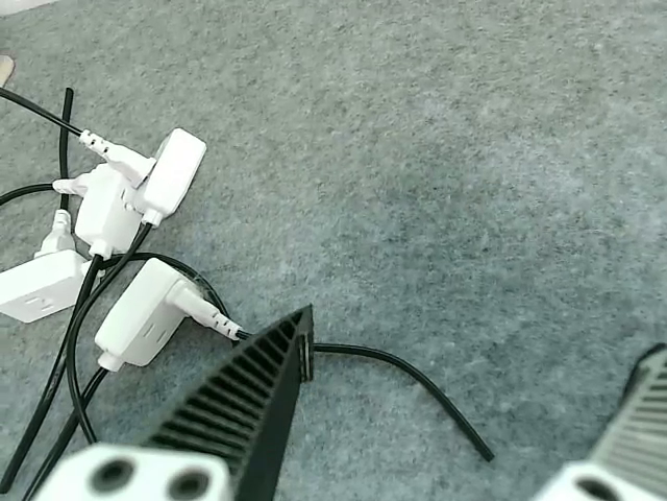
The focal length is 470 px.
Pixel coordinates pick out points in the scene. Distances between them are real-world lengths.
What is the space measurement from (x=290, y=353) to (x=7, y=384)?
0.743 ft

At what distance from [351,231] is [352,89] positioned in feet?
0.32

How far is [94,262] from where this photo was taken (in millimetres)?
252

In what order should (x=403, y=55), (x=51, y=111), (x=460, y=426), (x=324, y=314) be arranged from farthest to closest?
(x=51, y=111)
(x=403, y=55)
(x=324, y=314)
(x=460, y=426)

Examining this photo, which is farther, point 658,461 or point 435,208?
point 435,208

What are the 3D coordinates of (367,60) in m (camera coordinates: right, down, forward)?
(0.021, -0.118, 0.292)

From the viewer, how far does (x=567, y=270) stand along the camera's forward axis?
8.09 inches

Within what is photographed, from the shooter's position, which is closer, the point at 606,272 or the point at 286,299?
the point at 606,272

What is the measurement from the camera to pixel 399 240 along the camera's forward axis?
9.14 inches

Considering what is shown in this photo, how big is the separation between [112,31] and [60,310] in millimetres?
239

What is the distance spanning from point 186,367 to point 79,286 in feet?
0.26

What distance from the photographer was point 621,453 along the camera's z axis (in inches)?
3.04

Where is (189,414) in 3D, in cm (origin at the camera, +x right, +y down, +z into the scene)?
(-2.7, 3.1, 8.9)

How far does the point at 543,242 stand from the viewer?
0.21m

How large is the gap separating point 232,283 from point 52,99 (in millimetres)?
238

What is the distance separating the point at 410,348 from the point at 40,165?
288 mm

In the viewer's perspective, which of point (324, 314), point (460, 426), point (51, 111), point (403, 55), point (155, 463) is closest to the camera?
point (155, 463)

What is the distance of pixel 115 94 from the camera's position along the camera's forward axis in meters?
0.34

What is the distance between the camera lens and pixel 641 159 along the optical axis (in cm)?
21.9

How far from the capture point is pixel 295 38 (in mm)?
319

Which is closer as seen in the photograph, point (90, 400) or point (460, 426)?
point (460, 426)

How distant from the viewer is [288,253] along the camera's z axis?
0.25 metres

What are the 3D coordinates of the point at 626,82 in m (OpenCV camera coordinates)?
(0.148, -0.085, 0.238)
